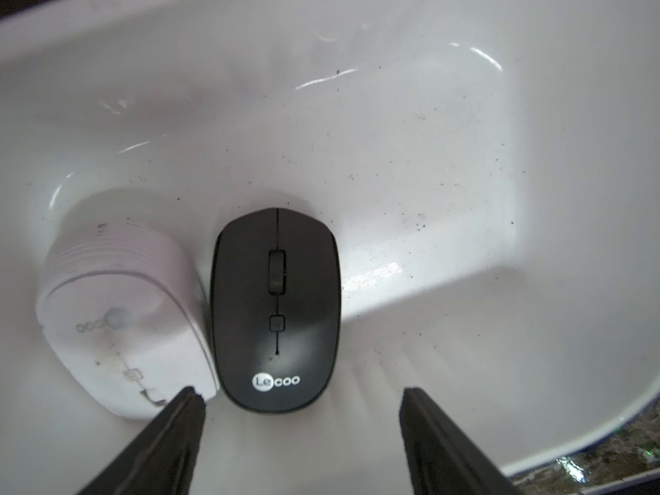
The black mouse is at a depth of twelve centimetres.
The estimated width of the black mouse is five centimetres.
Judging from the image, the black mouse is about eight centimetres long.
